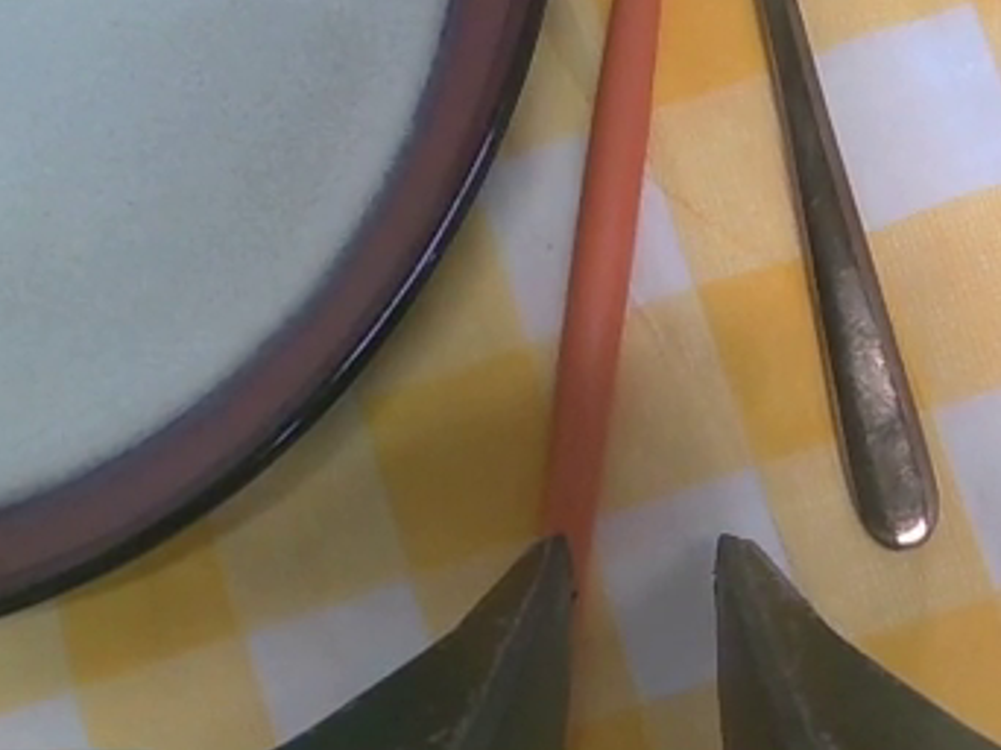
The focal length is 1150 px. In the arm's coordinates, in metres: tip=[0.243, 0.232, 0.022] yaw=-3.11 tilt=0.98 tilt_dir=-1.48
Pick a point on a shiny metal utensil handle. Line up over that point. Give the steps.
Shiny metal utensil handle: pixel (873, 405)
Going straight down, the gripper lands at: (644, 568)
Gap right in the picture ≈ 0.031 m
Gap up in the picture ≈ 0.021 m
Picture right, in the arm's axes = (cos(yaw), sin(yaw)) = (cos(-3.11), sin(-3.11)) = (-1.000, -0.032)
Picture up, in the arm's axes = (-sin(yaw), cos(yaw)) = (0.032, -1.000)
Move = gap right * picture right + gap up * picture up = 0.031 * (-1.000, -0.032) + 0.021 * (0.032, -1.000) = (-0.030, -0.022) m
Goal = tip + move = (0.243, 0.232) + (-0.030, -0.022) = (0.213, 0.210) m
Distance to move = sqrt((-0.030)^2 + (-0.022)^2) = 0.037 m
Lined up to begin with (within 0.02 m)? 0.037 >= 0.02, so no
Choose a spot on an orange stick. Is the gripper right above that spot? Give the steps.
Orange stick: pixel (621, 112)
Going straight down, the gripper lands at: (644, 568)
Gap right in the picture ≈ -0.002 m
Gap up in the picture ≈ 0.061 m
Picture right, in the arm's axes = (cos(yaw), sin(yaw)) = (cos(-3.11), sin(-3.11)) = (-1.000, -0.032)
Picture up, in the arm's axes = (-sin(yaw), cos(yaw)) = (0.032, -1.000)
Move = gap right * picture right + gap up * picture up = -0.002 * (-1.000, -0.032) + 0.061 * (0.032, -1.000) = (0.004, -0.061) m
Goal = tip + move = (0.243, 0.232) + (0.004, -0.061) = (0.247, 0.171) m
Distance to move = sqrt(0.004^2 + (-0.061)^2) = 0.061 m
Lined up (within 0.02 m)? 0.061 >= 0.02, so no
